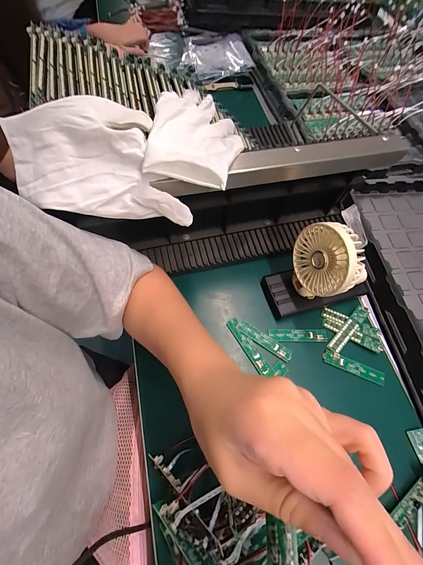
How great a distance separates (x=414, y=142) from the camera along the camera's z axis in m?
0.58

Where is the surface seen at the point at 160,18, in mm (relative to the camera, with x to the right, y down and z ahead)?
(-134, -696, 687)

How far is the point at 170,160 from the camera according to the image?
0.778ft

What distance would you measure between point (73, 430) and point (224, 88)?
0.73 meters

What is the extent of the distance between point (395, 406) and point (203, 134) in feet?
1.38

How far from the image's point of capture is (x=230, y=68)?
63.4cm

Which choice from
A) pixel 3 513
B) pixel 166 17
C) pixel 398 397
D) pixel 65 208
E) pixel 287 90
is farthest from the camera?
pixel 166 17

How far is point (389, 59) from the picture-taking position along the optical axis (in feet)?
2.33

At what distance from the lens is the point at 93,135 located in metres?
0.23

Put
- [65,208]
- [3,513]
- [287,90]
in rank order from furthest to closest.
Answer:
1. [287,90]
2. [65,208]
3. [3,513]

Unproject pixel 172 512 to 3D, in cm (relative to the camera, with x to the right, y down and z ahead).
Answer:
(-3.6, 21.3, 24.1)

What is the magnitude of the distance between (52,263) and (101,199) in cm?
8.4

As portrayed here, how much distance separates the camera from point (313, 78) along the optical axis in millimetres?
643

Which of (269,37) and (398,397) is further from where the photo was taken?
(269,37)

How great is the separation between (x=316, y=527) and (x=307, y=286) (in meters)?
0.27

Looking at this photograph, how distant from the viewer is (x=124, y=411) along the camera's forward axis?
0.37 meters

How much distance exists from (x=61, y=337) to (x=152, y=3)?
983mm

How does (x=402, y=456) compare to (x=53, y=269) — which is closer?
(x=53, y=269)

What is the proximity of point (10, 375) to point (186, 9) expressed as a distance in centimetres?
95.6

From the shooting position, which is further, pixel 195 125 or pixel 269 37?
pixel 269 37

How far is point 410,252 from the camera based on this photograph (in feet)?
1.47

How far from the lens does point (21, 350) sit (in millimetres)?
193

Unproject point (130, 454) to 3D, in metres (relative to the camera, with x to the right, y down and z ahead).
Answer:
(-0.105, 0.224, 0.339)
